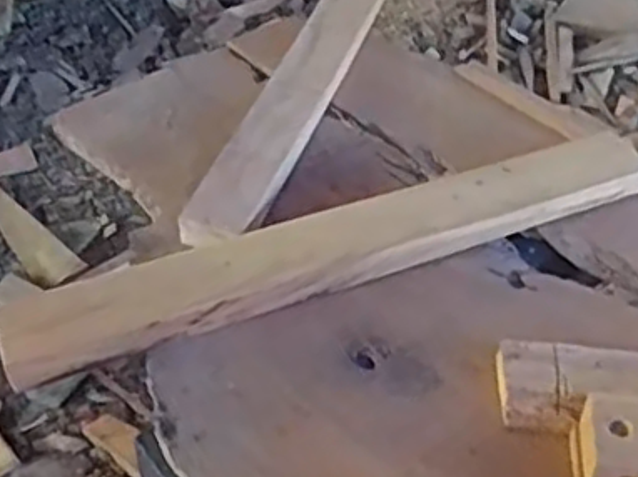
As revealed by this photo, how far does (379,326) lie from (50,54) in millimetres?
1772

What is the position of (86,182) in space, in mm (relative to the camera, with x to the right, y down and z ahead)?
(-447, -107, 1801)

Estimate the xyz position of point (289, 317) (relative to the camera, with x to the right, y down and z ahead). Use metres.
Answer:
(-0.018, 0.049, 0.590)

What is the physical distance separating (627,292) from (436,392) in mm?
157

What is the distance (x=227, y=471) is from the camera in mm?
519

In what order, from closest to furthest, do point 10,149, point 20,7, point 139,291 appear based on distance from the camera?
point 139,291 < point 10,149 < point 20,7

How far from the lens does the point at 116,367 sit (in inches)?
56.42

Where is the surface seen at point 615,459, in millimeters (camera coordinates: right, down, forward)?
(148, 110, 475)

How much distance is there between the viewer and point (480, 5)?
90.63 inches

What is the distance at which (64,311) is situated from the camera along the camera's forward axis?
0.564 meters

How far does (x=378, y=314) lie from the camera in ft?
1.934

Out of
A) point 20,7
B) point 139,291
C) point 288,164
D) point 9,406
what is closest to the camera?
point 139,291

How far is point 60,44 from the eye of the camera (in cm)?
217.6

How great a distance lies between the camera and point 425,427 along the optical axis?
20.97 inches

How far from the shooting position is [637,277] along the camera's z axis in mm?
626

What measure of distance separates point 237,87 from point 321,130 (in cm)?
9.1

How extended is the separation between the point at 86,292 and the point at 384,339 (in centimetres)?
18.4

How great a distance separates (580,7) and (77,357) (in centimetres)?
202.3

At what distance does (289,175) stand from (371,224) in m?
0.091

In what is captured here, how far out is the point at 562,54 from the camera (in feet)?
7.073

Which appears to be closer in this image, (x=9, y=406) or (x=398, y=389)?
(x=398, y=389)

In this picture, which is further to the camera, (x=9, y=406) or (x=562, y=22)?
(x=562, y=22)

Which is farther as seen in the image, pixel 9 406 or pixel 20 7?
pixel 20 7
